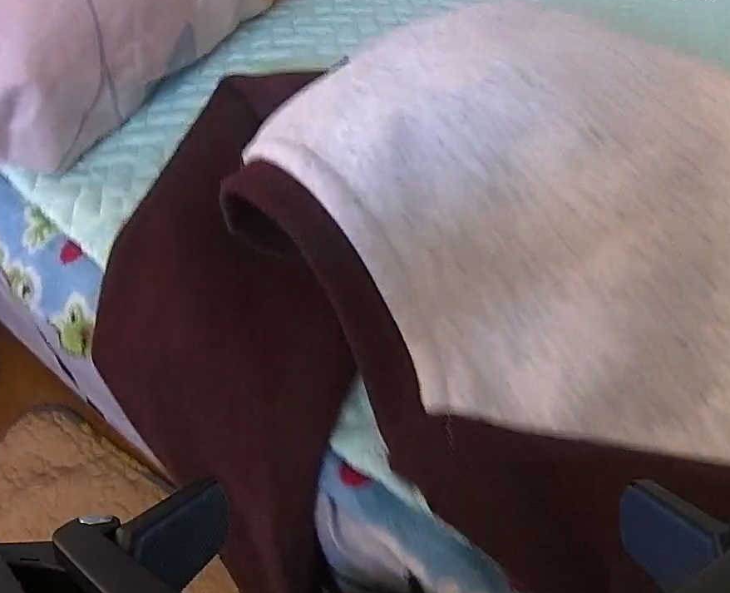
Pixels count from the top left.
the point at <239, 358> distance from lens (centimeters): 26.1
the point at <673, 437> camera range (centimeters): 19.7
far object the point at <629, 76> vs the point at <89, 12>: point at <89, 12>
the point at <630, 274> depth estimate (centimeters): 21.4
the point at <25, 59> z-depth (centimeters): 26.7
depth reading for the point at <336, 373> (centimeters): 25.1
